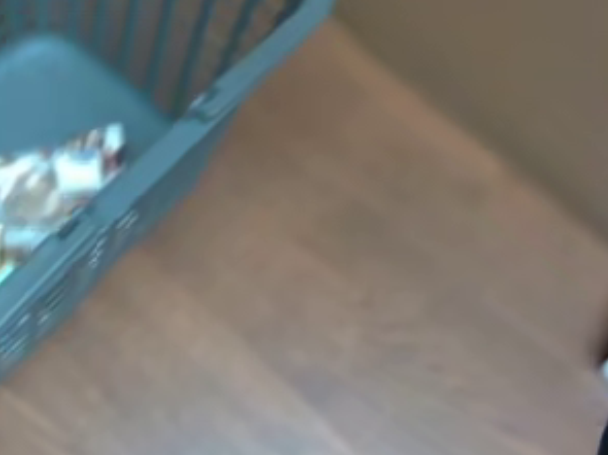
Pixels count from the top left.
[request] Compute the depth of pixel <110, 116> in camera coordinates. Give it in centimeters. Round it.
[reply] Maybe 62 cm.
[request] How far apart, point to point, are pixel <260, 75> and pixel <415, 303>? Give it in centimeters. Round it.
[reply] Somewhere around 36 cm.
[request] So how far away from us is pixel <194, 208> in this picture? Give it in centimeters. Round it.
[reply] Looks like 65 cm.
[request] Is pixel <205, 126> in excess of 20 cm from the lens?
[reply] Yes
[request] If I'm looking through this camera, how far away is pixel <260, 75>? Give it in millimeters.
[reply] About 382 mm.
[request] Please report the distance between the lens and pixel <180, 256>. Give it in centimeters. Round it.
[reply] About 62 cm from the camera.
